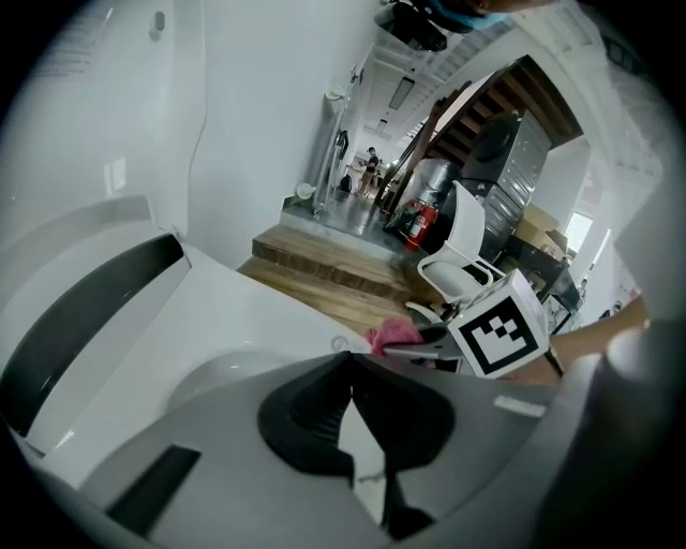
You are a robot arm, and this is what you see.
[INFO] more distant of the spot at (x=489, y=223) / the seat at (x=204, y=349): the spot at (x=489, y=223)
[INFO] depth reading for the spot at (x=411, y=207): 154 cm
[INFO] Distance (the spot at (x=348, y=233), the seat at (x=204, y=349)): 115 cm
